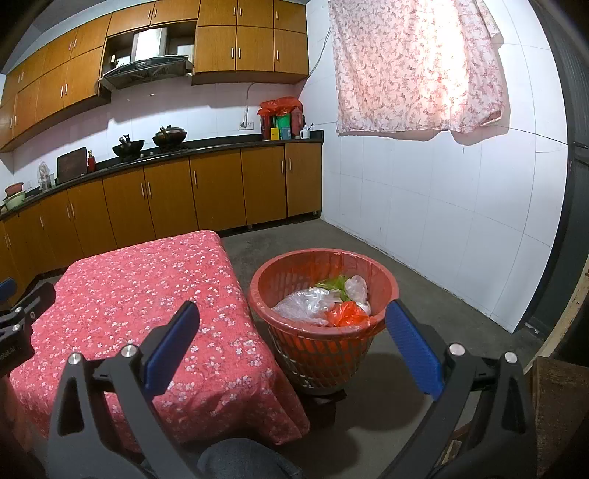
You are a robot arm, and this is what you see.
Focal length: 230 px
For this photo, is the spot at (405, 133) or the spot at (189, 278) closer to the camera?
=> the spot at (189, 278)
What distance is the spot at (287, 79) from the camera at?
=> 191.4 cm
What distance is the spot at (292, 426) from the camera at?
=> 26.6 cm
